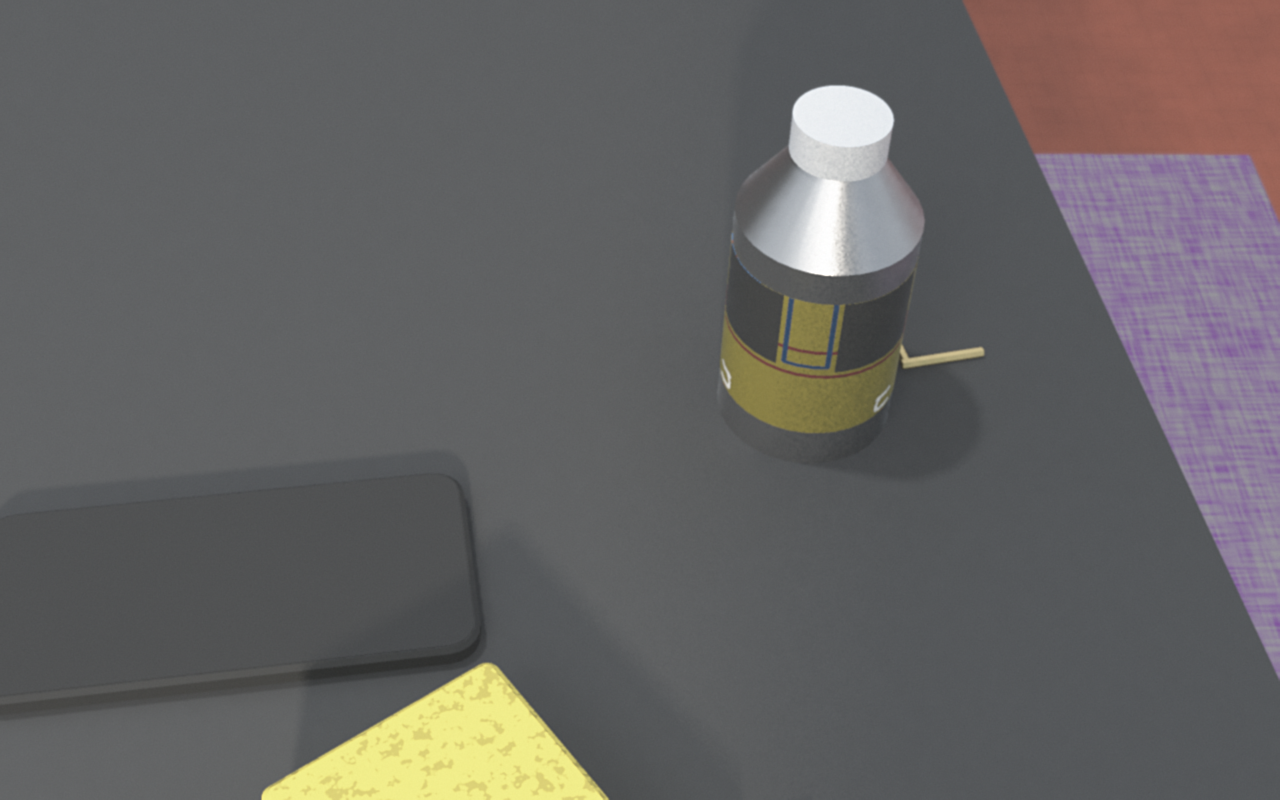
i need the depth for the spot at pixel <464, 659>
Roughly 53.8 centimetres.
Tell me the distance from the viewpoint to the bottle located at <819, 284>.
Roughly 54.1 centimetres.
How far does the camera sit from the spot at pixel <1035, 761>?
Roughly 52.0 centimetres.
